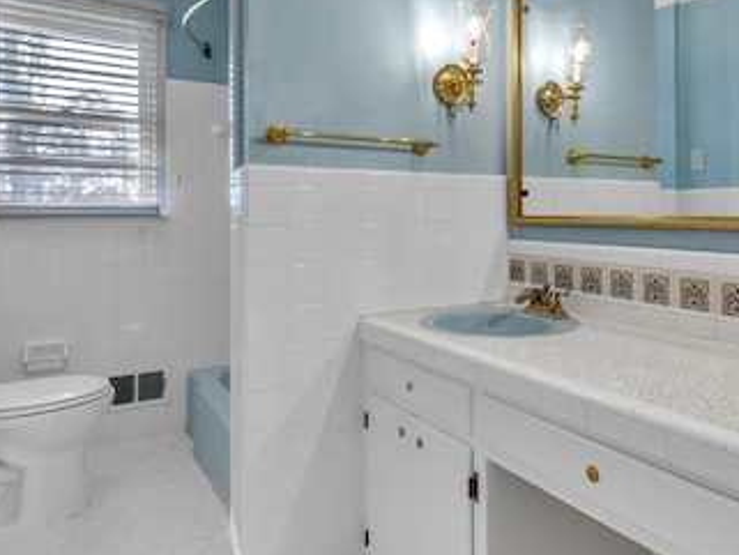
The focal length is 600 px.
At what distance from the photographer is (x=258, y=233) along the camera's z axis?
5.53 ft

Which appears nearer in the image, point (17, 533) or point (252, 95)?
point (252, 95)

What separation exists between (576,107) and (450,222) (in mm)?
551

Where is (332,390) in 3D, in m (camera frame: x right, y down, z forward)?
(-0.09, 0.32, 1.83)

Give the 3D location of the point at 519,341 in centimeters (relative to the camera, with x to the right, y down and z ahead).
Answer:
(37, 15, 143)

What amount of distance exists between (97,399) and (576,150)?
199 cm

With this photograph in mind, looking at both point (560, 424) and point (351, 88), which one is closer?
point (560, 424)

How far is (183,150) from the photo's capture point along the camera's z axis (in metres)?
3.15

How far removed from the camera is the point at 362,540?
6.25ft

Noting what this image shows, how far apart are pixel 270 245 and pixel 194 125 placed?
1.73 meters

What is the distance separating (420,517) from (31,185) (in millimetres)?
2351

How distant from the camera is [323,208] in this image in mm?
1749

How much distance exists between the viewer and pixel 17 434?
7.89 ft

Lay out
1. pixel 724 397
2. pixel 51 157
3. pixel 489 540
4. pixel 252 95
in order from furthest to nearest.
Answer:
1. pixel 51 157
2. pixel 252 95
3. pixel 489 540
4. pixel 724 397

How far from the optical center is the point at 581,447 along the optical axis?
1068 mm

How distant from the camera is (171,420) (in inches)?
129

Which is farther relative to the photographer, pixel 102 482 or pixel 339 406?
pixel 102 482

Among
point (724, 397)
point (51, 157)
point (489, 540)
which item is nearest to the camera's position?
point (724, 397)

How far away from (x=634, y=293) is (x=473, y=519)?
72 centimetres

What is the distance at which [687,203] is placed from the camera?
1420 millimetres

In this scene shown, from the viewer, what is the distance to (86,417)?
2466 millimetres

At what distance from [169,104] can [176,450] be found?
5.51 ft

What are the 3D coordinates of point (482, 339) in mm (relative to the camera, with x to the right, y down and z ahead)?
(283, 144, 1455)
